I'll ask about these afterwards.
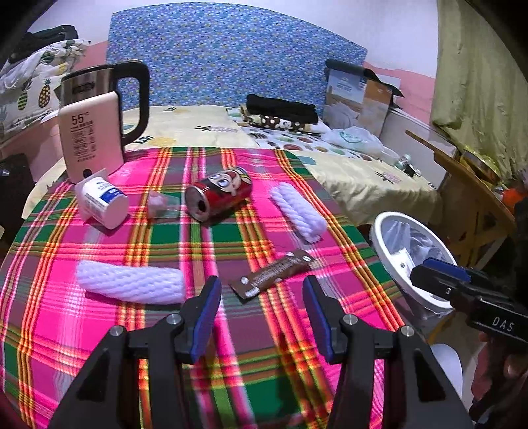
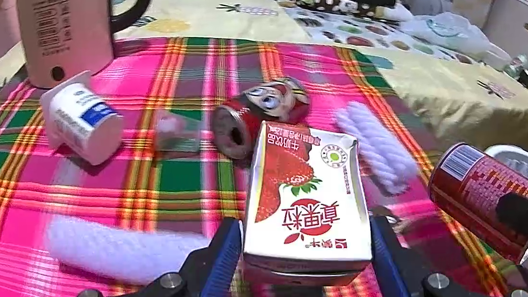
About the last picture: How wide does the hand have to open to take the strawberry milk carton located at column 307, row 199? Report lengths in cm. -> 5.0
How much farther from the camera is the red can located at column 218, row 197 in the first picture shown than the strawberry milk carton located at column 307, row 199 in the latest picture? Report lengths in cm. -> 11.5
